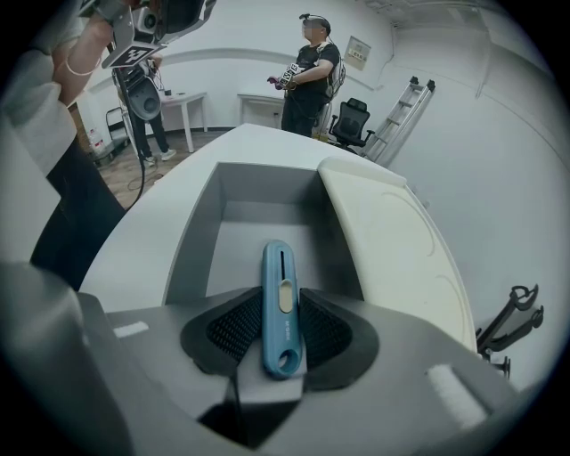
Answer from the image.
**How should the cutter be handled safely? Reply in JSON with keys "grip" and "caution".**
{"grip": "Hold it firmly by the sides of its body", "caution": "Keep the blade retracted and avoid pushing the slider"}

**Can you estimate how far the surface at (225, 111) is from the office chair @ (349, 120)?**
1.93 m.

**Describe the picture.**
A gripper holds a small blue tool with a slider in front of a gray open bin on a white table, with people, a chair and a ladder in the white-walled room behind.

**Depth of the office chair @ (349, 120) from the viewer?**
1.60 m.

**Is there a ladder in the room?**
Yes, leaning against the wall.

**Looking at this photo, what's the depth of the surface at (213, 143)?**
0.24 m.

